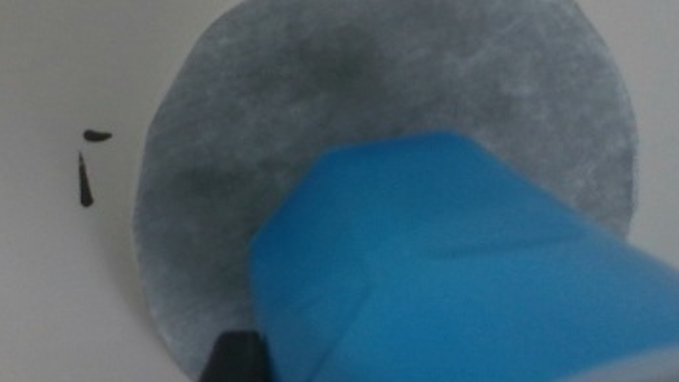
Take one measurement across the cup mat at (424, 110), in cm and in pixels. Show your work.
Real size ~ 7.7 cm
Opposite edges: (133, 208), (608, 49)
Size in the image = sqrt((608 - 133)**2 + (208 - 49)**2) = 501 px
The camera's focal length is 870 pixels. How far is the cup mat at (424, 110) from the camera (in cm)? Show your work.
Distance from the camera = focal length * real size / size in the image = 870 * 7.7 / 501 = 13.4 cm
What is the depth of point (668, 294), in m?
0.156
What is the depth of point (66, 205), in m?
0.145
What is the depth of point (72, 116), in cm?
14.3
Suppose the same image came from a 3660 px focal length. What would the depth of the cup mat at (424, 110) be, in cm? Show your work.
Distance from the camera = focal length * real size / size in the image = 3660 * 7.7 / 501 = 56.3 cm
